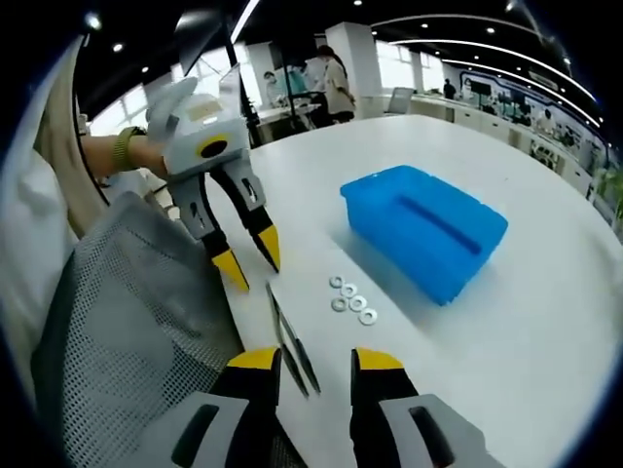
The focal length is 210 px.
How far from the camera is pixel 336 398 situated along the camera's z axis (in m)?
0.12

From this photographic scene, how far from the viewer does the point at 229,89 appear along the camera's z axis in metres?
0.59

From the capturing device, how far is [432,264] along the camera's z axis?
0.14 meters

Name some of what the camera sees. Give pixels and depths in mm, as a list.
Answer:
- tweezers (301,355): 154 mm

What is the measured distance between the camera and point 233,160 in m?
0.17

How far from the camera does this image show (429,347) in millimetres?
136

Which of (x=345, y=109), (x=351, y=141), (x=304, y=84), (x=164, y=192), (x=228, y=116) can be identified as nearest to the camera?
(x=228, y=116)

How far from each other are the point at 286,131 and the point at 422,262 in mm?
2824

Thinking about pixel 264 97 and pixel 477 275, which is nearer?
pixel 477 275

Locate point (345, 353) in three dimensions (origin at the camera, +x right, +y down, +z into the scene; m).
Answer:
(0.025, 0.084, 0.150)

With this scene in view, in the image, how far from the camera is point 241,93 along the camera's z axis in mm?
656

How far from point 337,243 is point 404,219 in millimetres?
95

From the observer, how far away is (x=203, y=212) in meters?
0.17

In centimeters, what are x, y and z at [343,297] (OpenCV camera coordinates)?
(2.7, 4.6, 18.8)

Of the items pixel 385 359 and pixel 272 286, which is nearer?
pixel 385 359

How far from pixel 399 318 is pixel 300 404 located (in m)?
0.11

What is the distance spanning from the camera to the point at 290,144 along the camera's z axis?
0.60 meters

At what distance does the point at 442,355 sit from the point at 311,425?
11.7 cm
